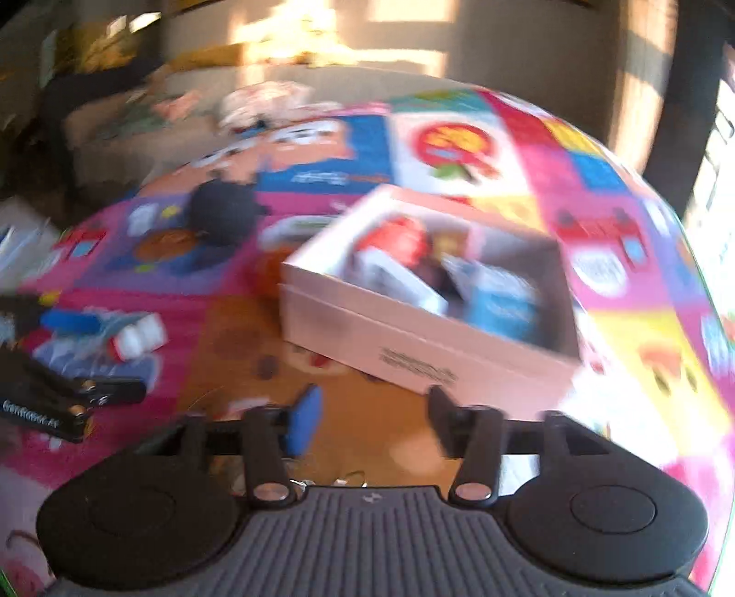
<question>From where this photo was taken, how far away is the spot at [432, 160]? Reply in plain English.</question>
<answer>The camera is 46.4 cm from the spot at [432, 160].</answer>
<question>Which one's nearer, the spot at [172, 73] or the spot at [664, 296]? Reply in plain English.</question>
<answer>The spot at [664, 296], by the look of it.</answer>
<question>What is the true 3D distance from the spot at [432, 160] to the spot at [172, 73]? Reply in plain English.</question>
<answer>That's roughly 198.5 cm.</answer>
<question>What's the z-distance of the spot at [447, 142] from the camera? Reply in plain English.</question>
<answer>Roughly 47.9 cm.</answer>
